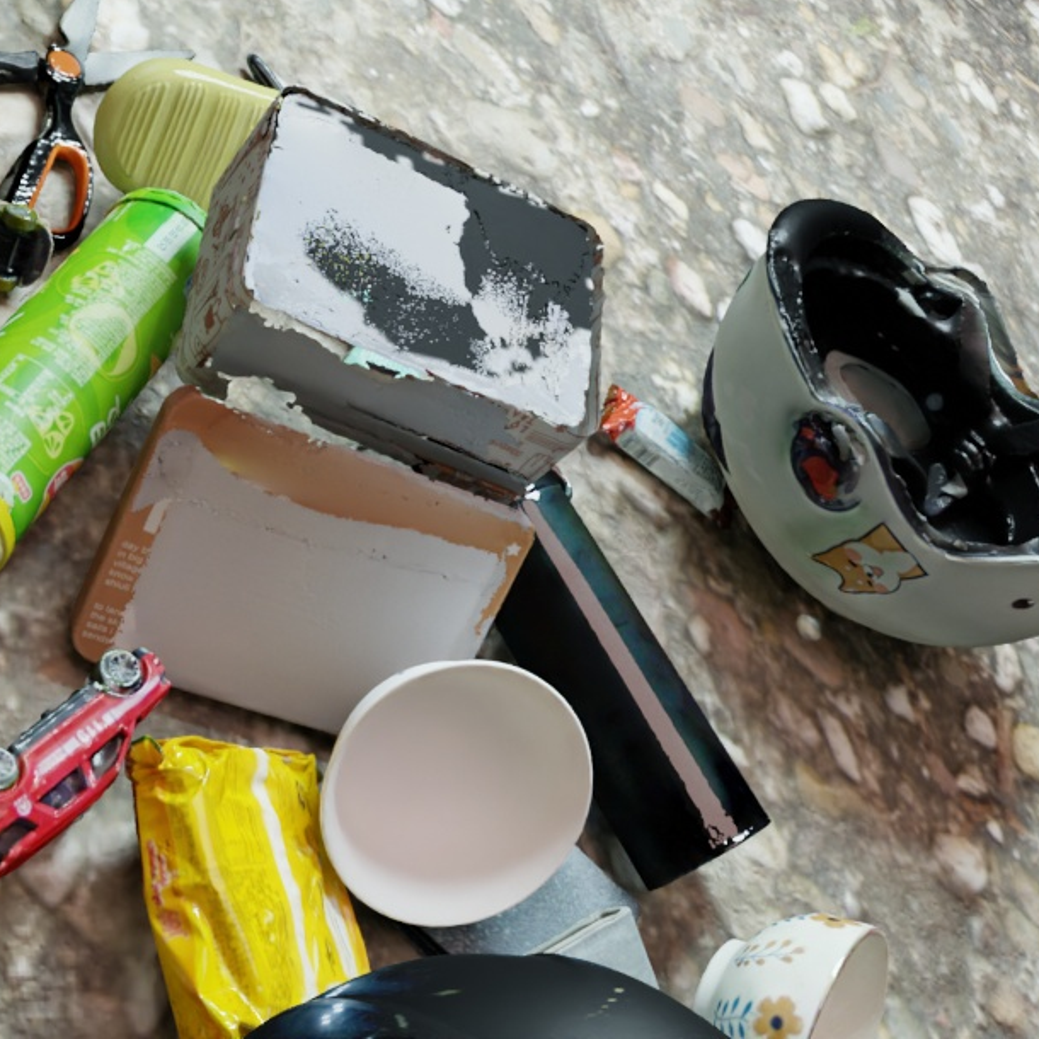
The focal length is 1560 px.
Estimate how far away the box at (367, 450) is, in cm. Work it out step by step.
Edges: (453, 156), (269, 716)
Real size across the view ~ 26.2 cm
Apparent size = sqrt((453 - 269)**2 + (716 - 156)**2) = 589 px
Depth = focal length * real size / apparent size = 1560 * 26.2 / 589 = 69.4 cm
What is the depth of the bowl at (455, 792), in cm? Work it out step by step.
Edges: (319, 792), (592, 792)
Real size across the view ~ 11.8 cm
Apparent size = 592 - 319 = 273 px
Depth = focal length * real size / apparent size = 1560 * 11.8 / 273 = 67.4 cm
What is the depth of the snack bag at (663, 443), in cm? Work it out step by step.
Edges: (604, 402), (725, 497)
Real size across the view ~ 9.0 cm
Apparent size = sqrt((725 - 604)**2 + (497 - 402)**2) = 154 px
Depth = focal length * real size / apparent size = 1560 * 9.0 / 154 = 91.2 cm
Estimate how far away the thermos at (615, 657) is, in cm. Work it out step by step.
Edges: (523, 497), (734, 847)
Real size across the view ~ 20.4 cm
Apparent size = sqrt((734 - 523)**2 + (847 - 497)**2) = 409 px
Depth = focal length * real size / apparent size = 1560 * 20.4 / 409 = 77.8 cm
